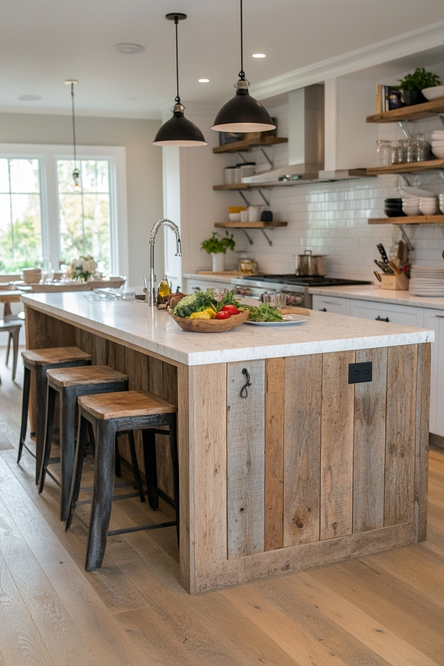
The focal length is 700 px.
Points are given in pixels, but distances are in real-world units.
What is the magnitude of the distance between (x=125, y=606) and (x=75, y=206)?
21.6 ft

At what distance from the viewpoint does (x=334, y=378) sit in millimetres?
2705

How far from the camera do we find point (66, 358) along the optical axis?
3805 millimetres

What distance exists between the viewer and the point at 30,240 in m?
8.23

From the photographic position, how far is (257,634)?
229 centimetres

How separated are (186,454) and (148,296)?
1651 mm

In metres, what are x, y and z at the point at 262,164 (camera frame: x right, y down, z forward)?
(0.42, -1.72, 7.16)

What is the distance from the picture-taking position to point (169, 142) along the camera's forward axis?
14.1ft

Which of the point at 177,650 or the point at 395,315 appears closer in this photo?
the point at 177,650

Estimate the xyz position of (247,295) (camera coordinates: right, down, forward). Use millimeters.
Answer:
(220, -333, 6172)

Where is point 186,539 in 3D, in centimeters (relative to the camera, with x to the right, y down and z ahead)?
(-13, 75, 254)

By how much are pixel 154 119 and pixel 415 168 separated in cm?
447

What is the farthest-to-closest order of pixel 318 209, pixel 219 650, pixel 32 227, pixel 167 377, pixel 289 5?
pixel 32 227
pixel 318 209
pixel 289 5
pixel 167 377
pixel 219 650

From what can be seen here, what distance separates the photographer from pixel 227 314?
113 inches

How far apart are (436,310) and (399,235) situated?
1383 mm

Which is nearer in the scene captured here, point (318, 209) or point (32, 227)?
point (318, 209)

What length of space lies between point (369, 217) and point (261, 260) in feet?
6.19

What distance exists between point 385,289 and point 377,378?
256 centimetres

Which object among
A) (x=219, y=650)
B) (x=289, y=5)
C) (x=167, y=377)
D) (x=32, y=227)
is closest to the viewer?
(x=219, y=650)

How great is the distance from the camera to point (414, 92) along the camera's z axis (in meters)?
4.78

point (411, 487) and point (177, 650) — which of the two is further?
point (411, 487)

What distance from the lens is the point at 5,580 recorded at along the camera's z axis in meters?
2.68

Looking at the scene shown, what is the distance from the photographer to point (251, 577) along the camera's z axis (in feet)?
8.70
